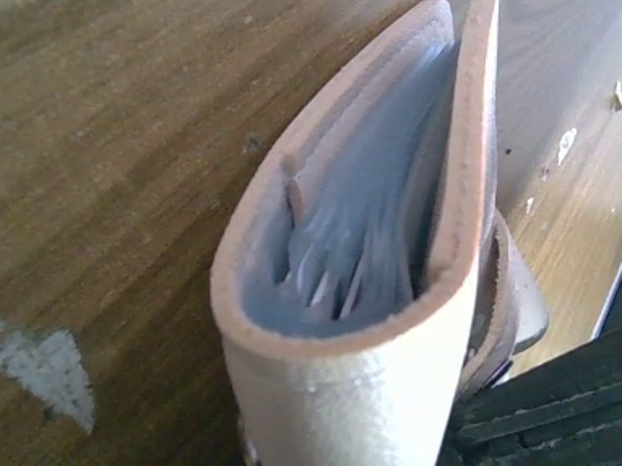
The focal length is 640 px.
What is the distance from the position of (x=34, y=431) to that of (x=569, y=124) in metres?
0.174

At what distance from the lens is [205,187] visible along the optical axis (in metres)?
0.071

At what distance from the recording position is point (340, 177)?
2.41 inches

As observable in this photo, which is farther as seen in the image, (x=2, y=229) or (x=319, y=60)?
(x=319, y=60)

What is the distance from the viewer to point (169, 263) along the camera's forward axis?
0.069m

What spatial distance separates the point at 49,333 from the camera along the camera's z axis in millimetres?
59

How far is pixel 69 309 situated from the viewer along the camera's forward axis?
0.060 m

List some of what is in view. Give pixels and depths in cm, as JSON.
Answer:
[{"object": "card holder", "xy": [375, 335], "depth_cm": 4.1}]

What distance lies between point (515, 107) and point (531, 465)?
0.089 meters

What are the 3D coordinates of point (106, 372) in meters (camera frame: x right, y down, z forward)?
(-0.020, 0.014, 0.065)

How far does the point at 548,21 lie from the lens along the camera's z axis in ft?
0.503

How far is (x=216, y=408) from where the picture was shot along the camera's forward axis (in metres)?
0.080

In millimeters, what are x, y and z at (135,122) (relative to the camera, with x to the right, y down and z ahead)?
(-16, -10, 62)

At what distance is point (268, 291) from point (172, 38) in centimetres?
2.8

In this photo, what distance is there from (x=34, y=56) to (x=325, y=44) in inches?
1.58

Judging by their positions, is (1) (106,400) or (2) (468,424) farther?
(2) (468,424)

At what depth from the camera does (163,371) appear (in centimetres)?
7.1

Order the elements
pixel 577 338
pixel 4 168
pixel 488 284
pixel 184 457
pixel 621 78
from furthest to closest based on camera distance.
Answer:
1. pixel 577 338
2. pixel 621 78
3. pixel 488 284
4. pixel 184 457
5. pixel 4 168
